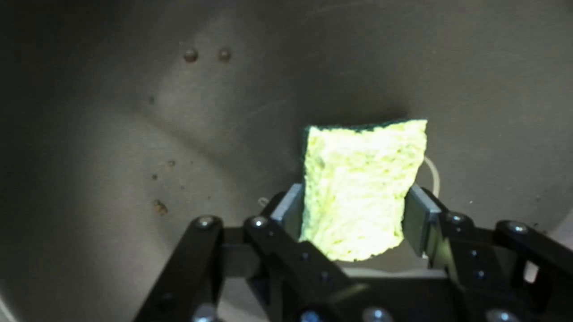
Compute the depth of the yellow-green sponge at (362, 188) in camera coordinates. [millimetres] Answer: 142 mm
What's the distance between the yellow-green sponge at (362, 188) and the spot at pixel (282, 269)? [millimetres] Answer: 61 mm
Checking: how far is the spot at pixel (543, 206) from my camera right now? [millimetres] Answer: 181 mm
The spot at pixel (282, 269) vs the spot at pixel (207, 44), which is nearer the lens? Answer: The spot at pixel (282, 269)
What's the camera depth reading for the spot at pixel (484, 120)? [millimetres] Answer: 153 mm
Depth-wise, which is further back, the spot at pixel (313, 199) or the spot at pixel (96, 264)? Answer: The spot at pixel (96, 264)
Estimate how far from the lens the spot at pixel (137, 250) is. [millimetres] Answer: 178 mm
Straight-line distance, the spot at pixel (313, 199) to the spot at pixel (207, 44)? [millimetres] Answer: 77 mm
